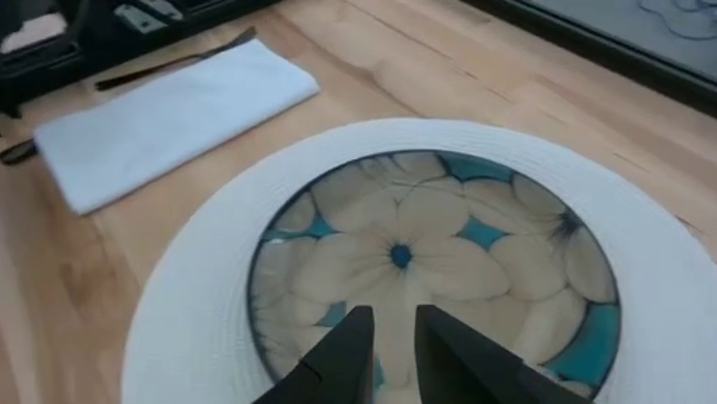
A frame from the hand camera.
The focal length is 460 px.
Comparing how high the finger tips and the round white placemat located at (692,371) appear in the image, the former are higher.
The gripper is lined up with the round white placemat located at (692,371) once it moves 0.180 m right and 0.096 m down.
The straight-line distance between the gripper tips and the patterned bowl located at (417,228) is 0.208 m.
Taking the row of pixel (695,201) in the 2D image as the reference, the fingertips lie below it.
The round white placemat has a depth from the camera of 0.249 m.
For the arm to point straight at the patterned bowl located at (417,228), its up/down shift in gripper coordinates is 0.042 m down.
